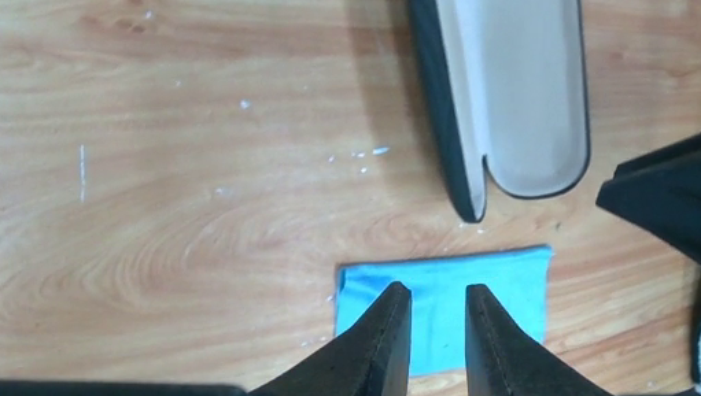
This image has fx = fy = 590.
Input: From this vantage point, how far off is the point at (431, 254)? Roughly is fine. Tell me briefly.
Output: Estimated at 325 mm.
Input: How far does the camera sit from the point at (660, 221)? Roughly is fine. Tell me briefly.
Output: Depth: 252 mm.
Input: If I'm looking through this camera, how far away is the point at (158, 167)? Roughly is fine. Answer in a sentence.
Output: It's about 266 mm away.
Input: Check: the point at (513, 202) nearer than 690 mm to camera? True or false?
Output: true
